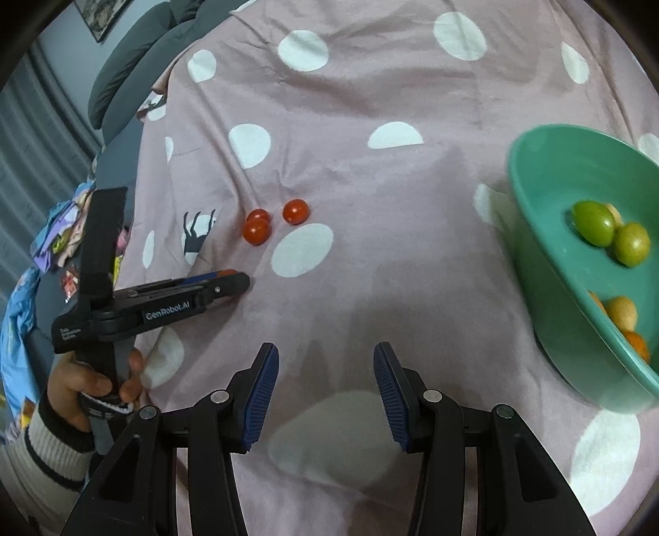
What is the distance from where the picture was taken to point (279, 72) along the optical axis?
0.256 m

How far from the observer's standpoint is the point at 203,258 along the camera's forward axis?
0.855ft

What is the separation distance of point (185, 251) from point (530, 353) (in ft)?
1.239

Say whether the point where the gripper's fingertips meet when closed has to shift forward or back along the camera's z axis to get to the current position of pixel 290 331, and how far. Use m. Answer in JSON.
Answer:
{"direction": "forward", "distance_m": 0.064}

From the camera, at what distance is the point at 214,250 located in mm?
271

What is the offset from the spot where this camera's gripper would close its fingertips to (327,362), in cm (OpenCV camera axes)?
(-0.2, 1.7, 3.5)

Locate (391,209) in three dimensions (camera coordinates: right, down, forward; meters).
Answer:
(0.060, -0.069, 0.228)

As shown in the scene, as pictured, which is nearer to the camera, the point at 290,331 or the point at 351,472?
the point at 351,472

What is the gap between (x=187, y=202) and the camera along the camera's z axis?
31.6cm

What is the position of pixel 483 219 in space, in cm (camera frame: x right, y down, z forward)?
(10.3, -4.2, 14.2)

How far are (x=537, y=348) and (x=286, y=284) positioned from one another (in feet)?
0.661

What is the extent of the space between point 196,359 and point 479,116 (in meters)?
0.413

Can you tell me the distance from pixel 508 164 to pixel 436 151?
145 mm

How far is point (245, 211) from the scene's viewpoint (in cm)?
31.1

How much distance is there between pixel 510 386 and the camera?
84mm

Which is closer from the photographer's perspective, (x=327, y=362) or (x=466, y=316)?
(x=466, y=316)

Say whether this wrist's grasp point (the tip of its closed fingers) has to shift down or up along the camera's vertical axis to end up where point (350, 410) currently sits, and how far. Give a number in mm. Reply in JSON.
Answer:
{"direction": "down", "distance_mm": 37}

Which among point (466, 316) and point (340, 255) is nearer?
point (466, 316)

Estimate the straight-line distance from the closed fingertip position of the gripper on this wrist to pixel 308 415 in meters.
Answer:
0.046

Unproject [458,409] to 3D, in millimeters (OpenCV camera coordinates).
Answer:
(42, 41, 67)

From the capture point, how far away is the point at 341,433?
0.386 feet

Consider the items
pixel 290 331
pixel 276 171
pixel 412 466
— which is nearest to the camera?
pixel 412 466

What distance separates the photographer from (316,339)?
0.180 metres

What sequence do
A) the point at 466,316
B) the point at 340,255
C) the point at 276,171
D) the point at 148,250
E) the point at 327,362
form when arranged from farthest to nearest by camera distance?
1. the point at 148,250
2. the point at 276,171
3. the point at 340,255
4. the point at 327,362
5. the point at 466,316

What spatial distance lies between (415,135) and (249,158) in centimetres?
22.1

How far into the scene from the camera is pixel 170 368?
7.64 inches

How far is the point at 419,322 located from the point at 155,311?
0.165m
